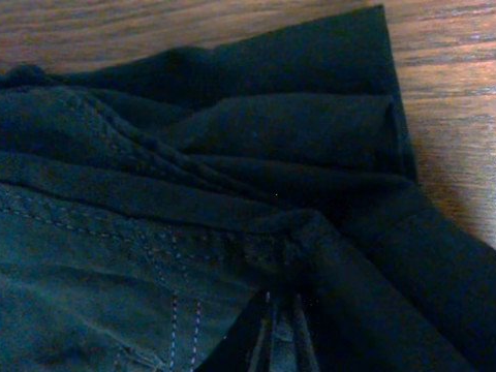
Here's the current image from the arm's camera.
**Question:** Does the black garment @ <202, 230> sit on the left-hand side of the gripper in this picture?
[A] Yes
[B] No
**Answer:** [A] Yes

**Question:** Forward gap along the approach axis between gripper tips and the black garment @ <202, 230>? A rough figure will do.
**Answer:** 2 cm.

